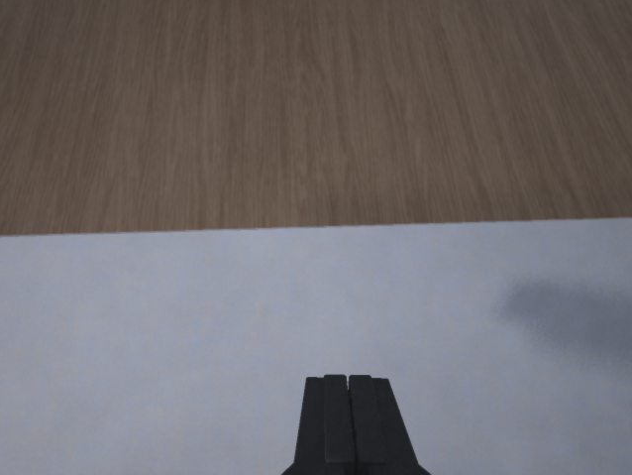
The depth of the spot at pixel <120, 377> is 19.9 centimeters.
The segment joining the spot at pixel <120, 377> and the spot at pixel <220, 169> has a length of 107.2 centimeters.
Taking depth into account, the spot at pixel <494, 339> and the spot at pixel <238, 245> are 16.6 centimeters apart.
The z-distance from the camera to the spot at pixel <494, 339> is 22.2 centimeters.
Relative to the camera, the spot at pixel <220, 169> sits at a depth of 120.7 centimeters.
